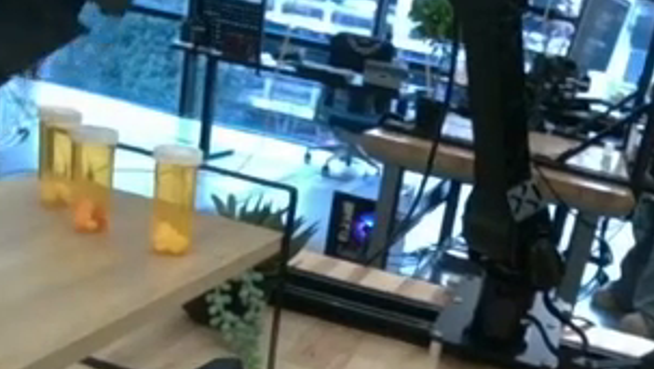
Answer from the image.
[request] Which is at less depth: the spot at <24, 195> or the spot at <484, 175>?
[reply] the spot at <24, 195>
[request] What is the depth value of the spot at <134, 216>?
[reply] 18.7 inches
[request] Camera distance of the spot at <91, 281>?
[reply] 14.4 inches
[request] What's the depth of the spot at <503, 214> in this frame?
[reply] 24.7 inches
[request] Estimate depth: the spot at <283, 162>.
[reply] 175.9 inches
